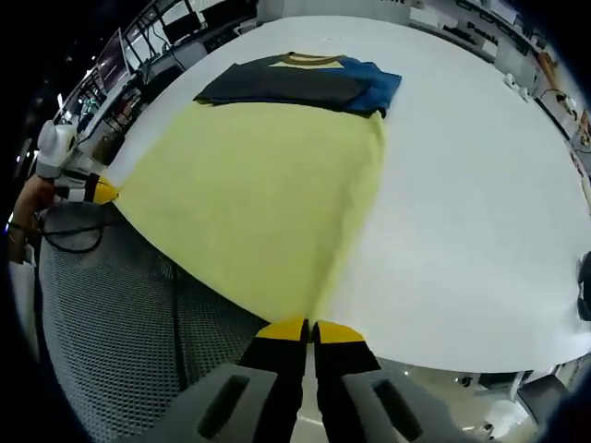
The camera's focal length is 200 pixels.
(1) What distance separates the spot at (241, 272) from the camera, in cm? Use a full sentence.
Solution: The camera is separated from the spot at (241, 272) by 15.0 centimetres.
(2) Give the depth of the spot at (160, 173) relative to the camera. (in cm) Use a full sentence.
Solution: Relative to the camera, the spot at (160, 173) sits at a depth of 21.8 centimetres.
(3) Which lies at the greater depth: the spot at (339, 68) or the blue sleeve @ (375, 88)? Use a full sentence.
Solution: Comparing the spot at (339, 68) with the blue sleeve @ (375, 88), the object at greater depth is the spot at (339, 68).
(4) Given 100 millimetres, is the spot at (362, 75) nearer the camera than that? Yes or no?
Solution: No
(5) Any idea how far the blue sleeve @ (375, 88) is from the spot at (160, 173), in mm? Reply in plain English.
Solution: Straight-line distance, the blue sleeve @ (375, 88) to the spot at (160, 173): 332 millimetres.
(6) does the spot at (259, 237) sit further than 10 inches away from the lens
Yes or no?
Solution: No
